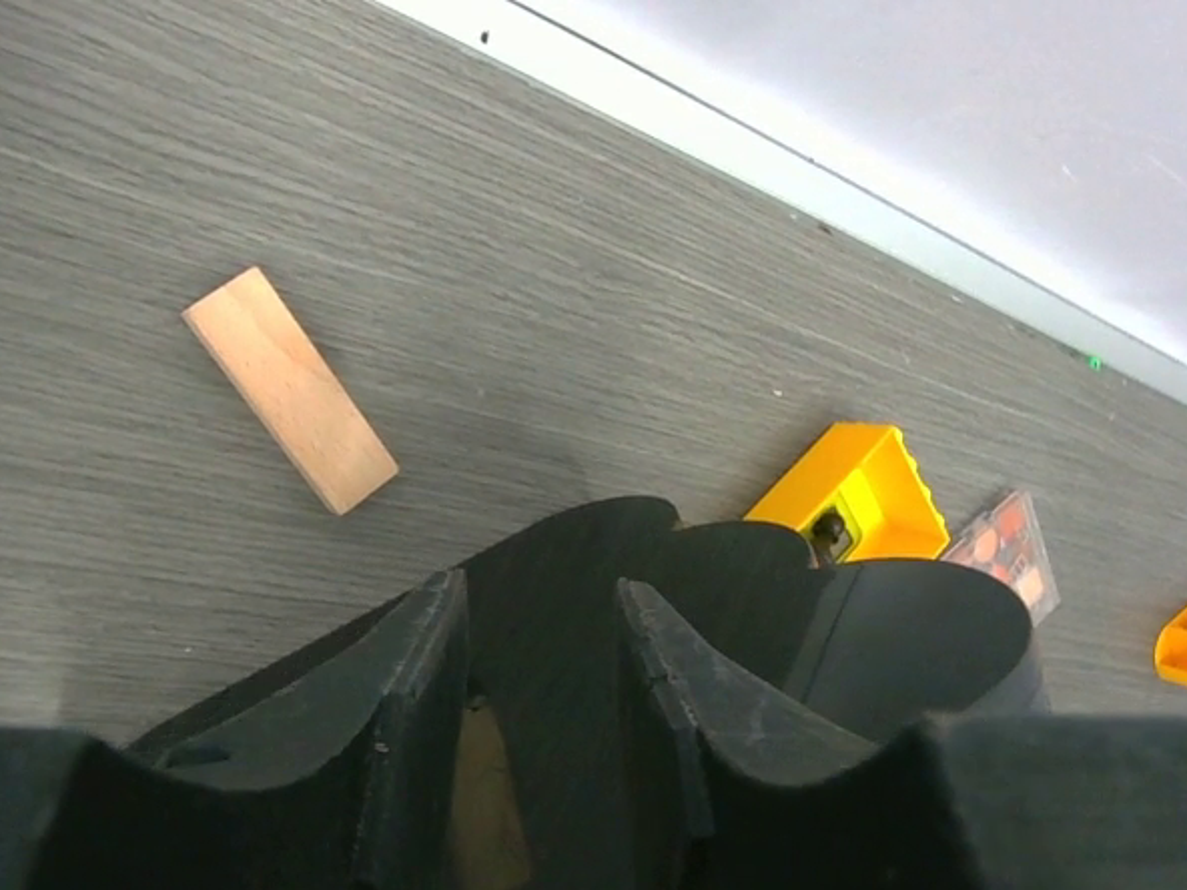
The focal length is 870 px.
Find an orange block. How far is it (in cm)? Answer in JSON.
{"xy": [247, 329], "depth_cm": 25.0}
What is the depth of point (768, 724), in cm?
8.1
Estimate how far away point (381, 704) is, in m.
0.087
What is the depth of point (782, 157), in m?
0.352
